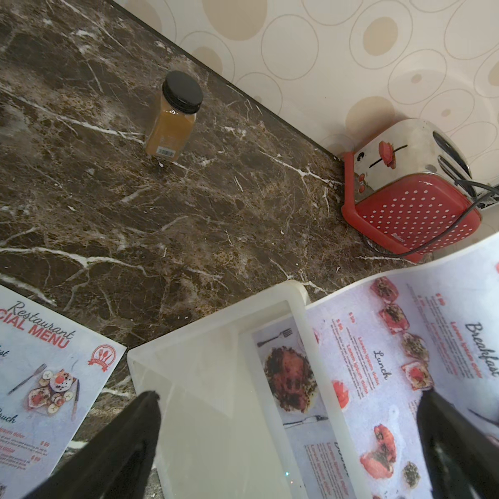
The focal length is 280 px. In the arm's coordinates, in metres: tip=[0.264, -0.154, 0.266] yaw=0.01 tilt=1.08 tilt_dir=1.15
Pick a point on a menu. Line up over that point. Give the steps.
Menu: at (0, 371)
Where the gripper would land: (128, 403)
Offset right in the picture ≈ -0.102 m
Offset up in the picture ≈ 0.023 m
Picture right, in the arm's axes = (cos(yaw), sin(yaw)) = (cos(0.01), sin(0.01)) = (1.000, 0.010)
Picture up, in the arm's axes = (-sin(yaw), cos(yaw)) = (-0.010, 1.000)
Move = offset right · picture right + offset up · picture up = -0.102 · (1.000, 0.010) + 0.023 · (-0.010, 1.000) = (-0.102, 0.022) m
Goal = tip + move = (0.264, -0.154) + (-0.102, 0.022) = (0.162, -0.132) m
Distance to move = √((-0.102)² + 0.022²) = 0.104 m
Already lined up (within 0.02 m)? 0.104 ≥ 0.02, so no
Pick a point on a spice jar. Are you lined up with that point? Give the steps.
Spice jar: at (180, 96)
Where the gripper would land: (128, 403)
Offset right in the picture ≈ -0.032 m (as if seen from straight overhead; perspective puts the point's pixel right of the landing spot)
Offset up in the picture ≈ 0.279 m
Picture right, in the arm's axes = (cos(yaw), sin(yaw)) = (cos(0.01), sin(0.01)) = (1.000, 0.010)
Picture up, in the arm's axes = (-sin(yaw), cos(yaw)) = (-0.010, 1.000)
Move = offset right · picture right + offset up · picture up = -0.032 · (1.000, 0.010) + 0.279 · (-0.010, 1.000) = (-0.035, 0.279) m
Goal = tip + move = (0.264, -0.154) + (-0.035, 0.279) = (0.229, 0.125) m
Distance to move = √((-0.035)² + 0.279²) = 0.281 m
Lined up (within 0.02 m)? 0.281 ≥ 0.02, so no
